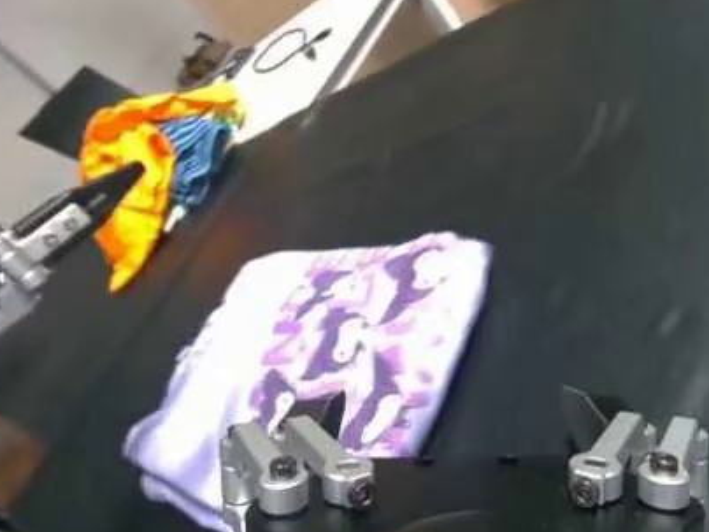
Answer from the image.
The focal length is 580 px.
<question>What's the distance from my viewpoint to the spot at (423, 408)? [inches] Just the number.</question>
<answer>11.2</answer>
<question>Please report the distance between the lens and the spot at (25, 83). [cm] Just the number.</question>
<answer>334.5</answer>
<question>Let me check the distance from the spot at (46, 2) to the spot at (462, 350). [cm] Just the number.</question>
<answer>390.1</answer>
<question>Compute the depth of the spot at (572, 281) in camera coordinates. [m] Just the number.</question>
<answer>0.287</answer>
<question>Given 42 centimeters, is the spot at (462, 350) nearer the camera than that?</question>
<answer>yep</answer>
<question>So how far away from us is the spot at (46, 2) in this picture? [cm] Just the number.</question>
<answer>344.3</answer>
